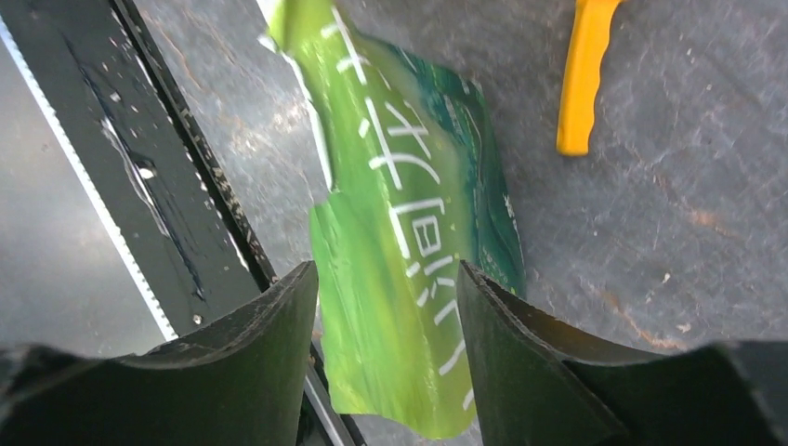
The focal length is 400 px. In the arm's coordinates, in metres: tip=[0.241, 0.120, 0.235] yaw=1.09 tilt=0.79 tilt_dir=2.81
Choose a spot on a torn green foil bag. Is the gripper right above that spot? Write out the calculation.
Torn green foil bag: at (414, 214)
Spot straight below the gripper: (394, 261)
Error right in the picture ≈ 0.008 m
Error up in the picture ≈ 0.020 m
Picture right, in the arm's axes = (cos(yaw), sin(yaw)) = (cos(1.09), sin(1.09)) = (0.462, 0.887)
Picture up, in the arm's axes = (-sin(yaw), cos(yaw)) = (-0.887, 0.462)
Move = error right * picture right + error up * picture up = 0.008 * (0.462, 0.887) + 0.020 * (-0.887, 0.462) = (-0.014, 0.016) m
Goal = tip + move = (0.241, 0.120) + (-0.014, 0.016) = (0.227, 0.136) m
Length of the move = sqrt((-0.014)^2 + 0.016^2) = 0.021 m
Lined up (within 0.02 m)? 0.021 >= 0.02, so no
